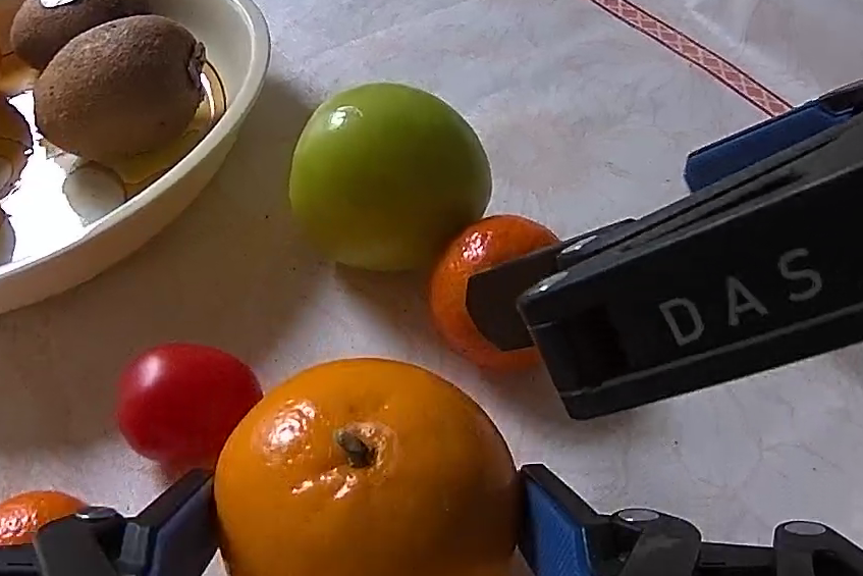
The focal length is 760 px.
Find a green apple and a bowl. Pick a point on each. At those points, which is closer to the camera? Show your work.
Green apple: pixel (388, 171), depth ≈ 19.7 cm
Bowl: pixel (37, 217), depth ≈ 24.2 cm
Compare the depths: 19.7 < 24.2
Closer to the camera: green apple
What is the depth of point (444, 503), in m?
0.123
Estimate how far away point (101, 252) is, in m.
0.205
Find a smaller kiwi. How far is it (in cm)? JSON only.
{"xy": [60, 10], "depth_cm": 26.8}
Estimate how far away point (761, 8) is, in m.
0.284
